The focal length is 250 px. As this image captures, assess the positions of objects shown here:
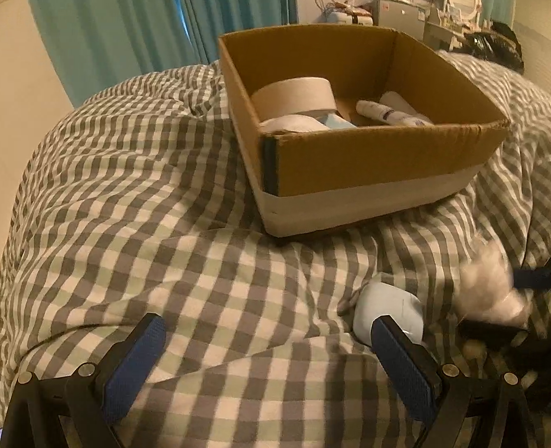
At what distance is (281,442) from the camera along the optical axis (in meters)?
0.07

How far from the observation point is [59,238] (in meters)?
0.12

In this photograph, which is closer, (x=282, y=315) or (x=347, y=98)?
(x=282, y=315)

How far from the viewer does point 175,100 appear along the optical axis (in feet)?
1.06

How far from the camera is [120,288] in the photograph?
0.350 feet

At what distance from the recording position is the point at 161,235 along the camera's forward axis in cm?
13.4

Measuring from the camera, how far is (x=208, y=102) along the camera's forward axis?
1.028ft

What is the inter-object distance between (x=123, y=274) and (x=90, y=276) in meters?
0.02

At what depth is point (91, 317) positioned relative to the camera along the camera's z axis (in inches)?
3.56

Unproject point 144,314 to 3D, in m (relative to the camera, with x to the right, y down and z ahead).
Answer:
(-0.061, 0.041, 0.100)

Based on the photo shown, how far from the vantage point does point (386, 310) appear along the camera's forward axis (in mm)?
143

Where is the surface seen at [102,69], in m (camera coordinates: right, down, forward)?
(-0.729, -0.683, 0.743)

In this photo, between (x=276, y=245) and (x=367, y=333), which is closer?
(x=367, y=333)

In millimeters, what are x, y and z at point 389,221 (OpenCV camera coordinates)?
(97, -3, 200)

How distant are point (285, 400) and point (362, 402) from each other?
39mm

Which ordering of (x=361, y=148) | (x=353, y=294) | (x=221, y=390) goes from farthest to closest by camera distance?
(x=353, y=294)
(x=361, y=148)
(x=221, y=390)

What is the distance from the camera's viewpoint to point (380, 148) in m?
0.12

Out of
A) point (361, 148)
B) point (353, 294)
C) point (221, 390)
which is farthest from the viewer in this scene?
point (353, 294)

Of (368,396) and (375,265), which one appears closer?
(368,396)

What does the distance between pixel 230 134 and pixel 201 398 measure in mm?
242

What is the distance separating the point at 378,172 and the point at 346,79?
0.20 m

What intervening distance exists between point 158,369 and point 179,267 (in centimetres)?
5.5

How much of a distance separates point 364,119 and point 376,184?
0.16m
